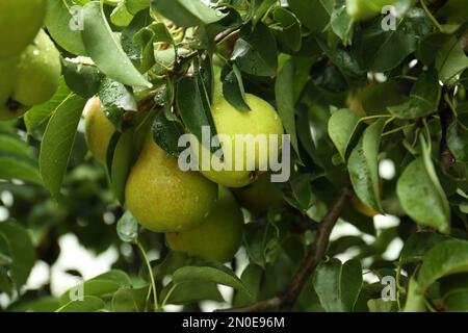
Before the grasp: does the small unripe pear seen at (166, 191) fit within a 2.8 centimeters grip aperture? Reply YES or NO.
NO.
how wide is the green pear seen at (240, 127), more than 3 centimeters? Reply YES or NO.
YES.
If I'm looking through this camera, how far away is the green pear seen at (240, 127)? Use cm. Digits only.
85.9
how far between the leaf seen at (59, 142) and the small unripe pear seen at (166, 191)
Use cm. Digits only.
8.9
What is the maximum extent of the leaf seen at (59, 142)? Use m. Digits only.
0.072
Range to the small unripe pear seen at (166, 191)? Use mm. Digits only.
904
